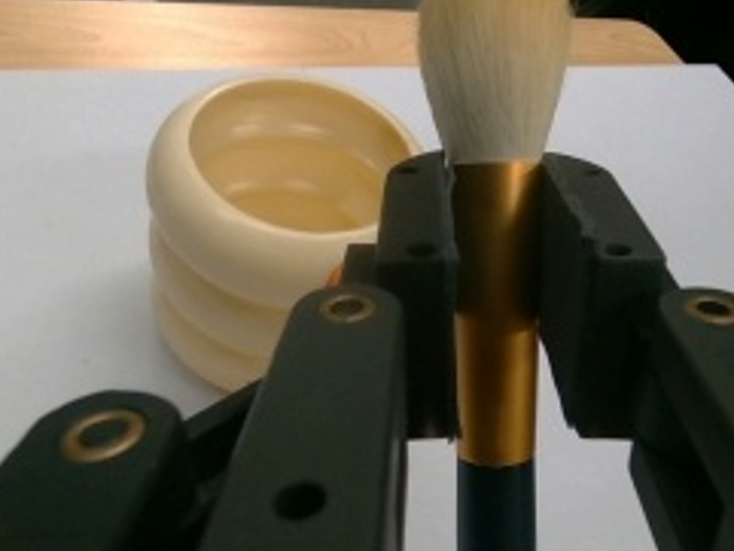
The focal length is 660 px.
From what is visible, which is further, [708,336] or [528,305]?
[528,305]

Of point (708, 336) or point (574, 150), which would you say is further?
point (574, 150)

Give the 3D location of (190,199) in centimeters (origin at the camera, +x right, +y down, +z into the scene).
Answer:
(-5.5, -2.4, 21.8)

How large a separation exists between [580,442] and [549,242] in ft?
0.751

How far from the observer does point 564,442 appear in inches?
11.83

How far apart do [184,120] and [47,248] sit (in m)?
0.114

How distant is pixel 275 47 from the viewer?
470 mm

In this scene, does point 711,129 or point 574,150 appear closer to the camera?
point 574,150

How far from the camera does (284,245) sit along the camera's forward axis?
214mm

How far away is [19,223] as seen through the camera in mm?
314

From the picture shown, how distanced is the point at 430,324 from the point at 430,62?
0.148ft

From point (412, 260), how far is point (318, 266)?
0.132m

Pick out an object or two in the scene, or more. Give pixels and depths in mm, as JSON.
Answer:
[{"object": "brush", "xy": [491, 184], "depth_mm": 104}]

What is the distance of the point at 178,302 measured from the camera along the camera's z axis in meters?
0.249

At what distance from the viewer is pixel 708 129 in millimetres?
498

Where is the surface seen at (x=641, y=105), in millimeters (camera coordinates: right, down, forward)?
(216, -135, 497)

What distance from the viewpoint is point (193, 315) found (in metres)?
0.247

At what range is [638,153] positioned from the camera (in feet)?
1.496
